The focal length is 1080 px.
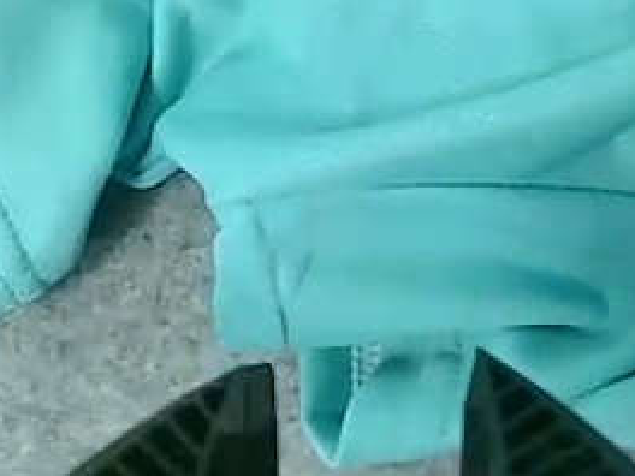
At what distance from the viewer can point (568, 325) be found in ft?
0.623

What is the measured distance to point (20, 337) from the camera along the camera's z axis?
9.51 inches

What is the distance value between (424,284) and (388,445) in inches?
1.12

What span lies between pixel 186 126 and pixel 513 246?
0.062 meters

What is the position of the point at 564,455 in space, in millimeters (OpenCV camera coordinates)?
(26, 23, 113)

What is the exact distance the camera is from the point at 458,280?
0.186 meters

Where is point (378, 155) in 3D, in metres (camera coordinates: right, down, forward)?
(0.010, -0.013, 0.173)

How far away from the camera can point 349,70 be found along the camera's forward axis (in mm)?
188

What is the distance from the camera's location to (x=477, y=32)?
0.178 metres

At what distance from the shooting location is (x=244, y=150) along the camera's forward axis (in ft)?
0.598

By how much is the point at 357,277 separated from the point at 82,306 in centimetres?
7.8

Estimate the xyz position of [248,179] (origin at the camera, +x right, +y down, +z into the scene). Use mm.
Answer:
(-11, -10, 180)

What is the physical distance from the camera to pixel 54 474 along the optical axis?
0.779 feet

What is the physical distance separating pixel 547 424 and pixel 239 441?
0.034 m

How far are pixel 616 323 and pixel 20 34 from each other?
0.120 metres

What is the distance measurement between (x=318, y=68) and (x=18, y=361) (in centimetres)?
10.1

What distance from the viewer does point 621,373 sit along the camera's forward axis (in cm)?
18.2

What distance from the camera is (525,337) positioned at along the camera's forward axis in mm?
189
